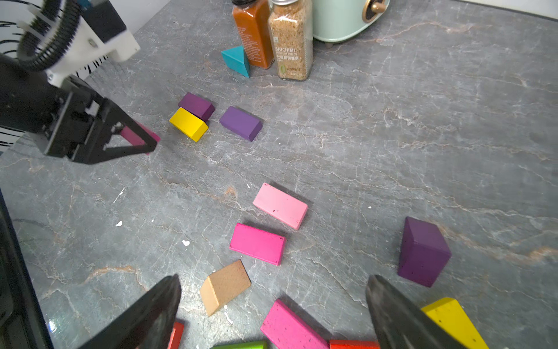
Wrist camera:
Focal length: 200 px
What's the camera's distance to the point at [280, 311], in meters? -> 0.190 meters.
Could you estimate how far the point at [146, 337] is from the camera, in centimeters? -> 7.5 centimeters.
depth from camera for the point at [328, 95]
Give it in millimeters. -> 290 millimeters.
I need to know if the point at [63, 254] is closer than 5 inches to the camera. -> No.
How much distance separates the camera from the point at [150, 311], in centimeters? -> 7.4 centimeters.
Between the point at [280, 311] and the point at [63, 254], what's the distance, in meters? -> 0.328 meters.
